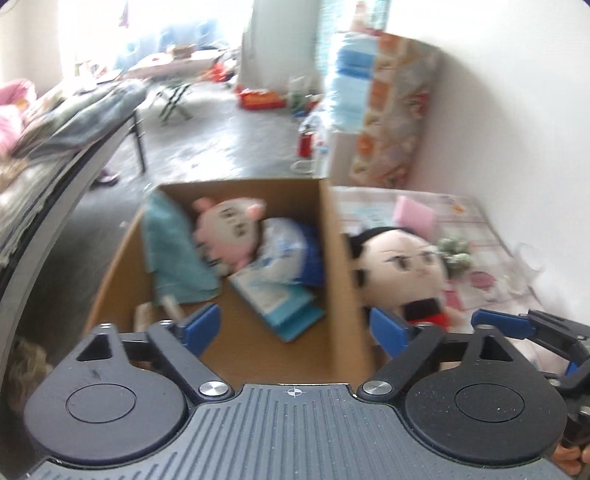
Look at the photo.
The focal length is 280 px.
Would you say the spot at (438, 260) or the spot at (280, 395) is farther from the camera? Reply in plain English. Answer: I think the spot at (438, 260).
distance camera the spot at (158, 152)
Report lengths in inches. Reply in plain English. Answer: The depth is 57.8 inches.
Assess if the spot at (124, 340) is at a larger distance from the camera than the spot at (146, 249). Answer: No.
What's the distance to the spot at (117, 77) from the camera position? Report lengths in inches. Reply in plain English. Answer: 71.1 inches or so.
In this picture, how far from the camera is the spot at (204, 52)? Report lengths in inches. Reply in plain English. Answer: Depth: 79.6 inches.
